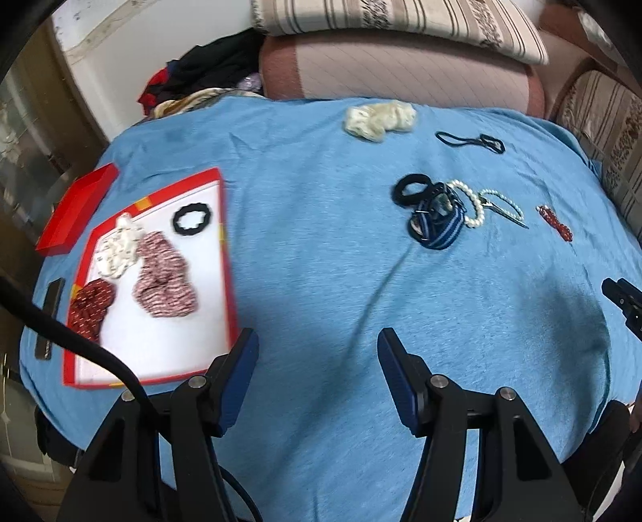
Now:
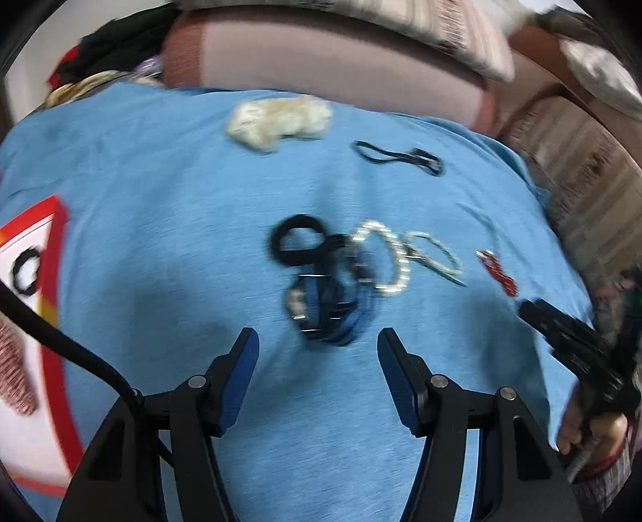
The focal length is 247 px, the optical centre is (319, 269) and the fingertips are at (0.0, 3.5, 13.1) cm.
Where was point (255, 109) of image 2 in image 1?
[363, 112]
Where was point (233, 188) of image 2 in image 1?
[360, 164]
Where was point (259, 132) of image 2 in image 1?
[370, 128]
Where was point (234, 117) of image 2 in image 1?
[349, 118]
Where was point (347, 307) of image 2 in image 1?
[447, 227]
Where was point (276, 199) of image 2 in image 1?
[392, 170]
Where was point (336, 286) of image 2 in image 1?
[439, 215]
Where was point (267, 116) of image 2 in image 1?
[372, 116]
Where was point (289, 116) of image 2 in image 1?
[388, 116]
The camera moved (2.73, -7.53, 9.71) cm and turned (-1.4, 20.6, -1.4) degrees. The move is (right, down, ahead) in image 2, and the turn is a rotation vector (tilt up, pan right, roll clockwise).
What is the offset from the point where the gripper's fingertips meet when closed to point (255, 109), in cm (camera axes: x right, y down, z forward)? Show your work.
In image 1: (363, 112)
Lens distortion: too large to triangulate
Depth by eye: about 23.6 cm
Right of the camera: about -7.4 cm
Down from the camera: about -18.5 cm
From the fingertips = (right, down, depth) - fingertips = (-7.4, -18.5, 23.6) - (0.0, 3.5, 13.1) = (-7.4, -22.0, 10.5) cm
Between the fingers? no
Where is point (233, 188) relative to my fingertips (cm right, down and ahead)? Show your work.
In image 1: (360, 164)
Lens distortion: too large to triangulate
Depth by eye: about 21.0 cm
Right of the camera: about -7.9 cm
Down from the camera: about -7.4 cm
From the fingertips = (right, down, depth) - fingertips = (-7.9, -7.4, 21.0) - (0.0, 3.5, 13.1) = (-7.9, -10.9, 7.9) cm
Between the fingers? no
